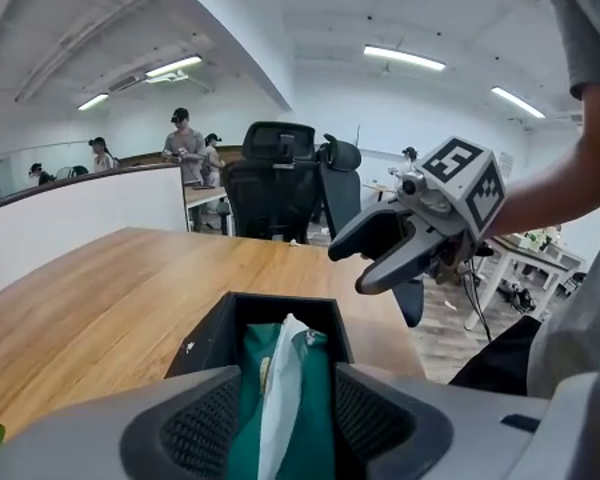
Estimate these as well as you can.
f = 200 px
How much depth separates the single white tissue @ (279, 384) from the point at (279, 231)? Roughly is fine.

98 cm

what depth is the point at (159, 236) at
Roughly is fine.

63 cm

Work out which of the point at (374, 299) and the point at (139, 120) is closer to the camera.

The point at (374, 299)

